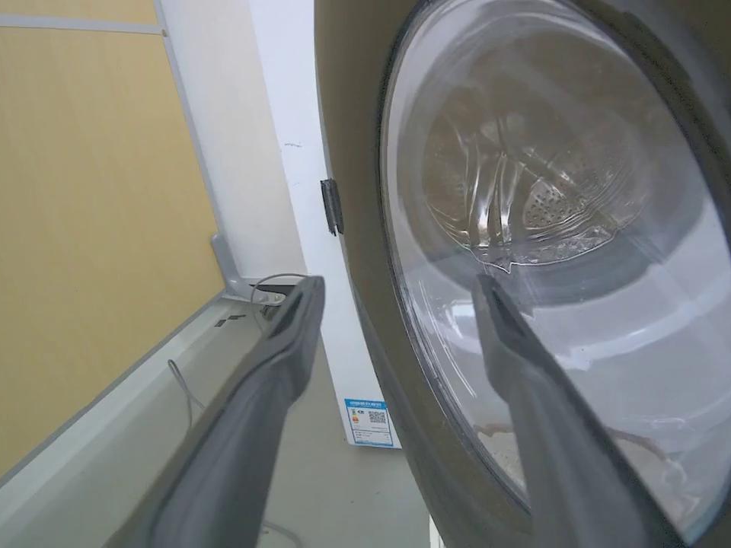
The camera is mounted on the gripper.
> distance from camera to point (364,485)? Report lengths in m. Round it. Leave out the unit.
0.62
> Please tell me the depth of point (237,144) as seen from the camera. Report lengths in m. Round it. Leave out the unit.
1.02
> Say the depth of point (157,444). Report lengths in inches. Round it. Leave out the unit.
31
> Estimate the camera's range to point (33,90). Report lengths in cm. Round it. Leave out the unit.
68
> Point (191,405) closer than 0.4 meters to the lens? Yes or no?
No.
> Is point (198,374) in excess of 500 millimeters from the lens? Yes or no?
Yes.
